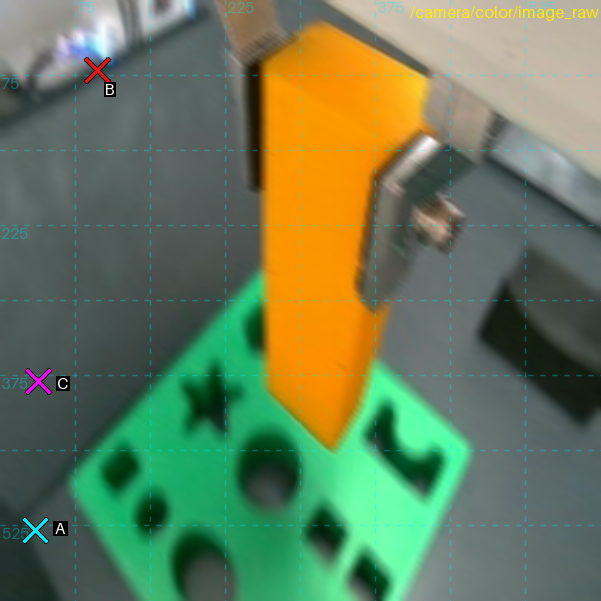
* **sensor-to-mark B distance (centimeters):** 38
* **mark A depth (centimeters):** 34
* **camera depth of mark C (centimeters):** 35
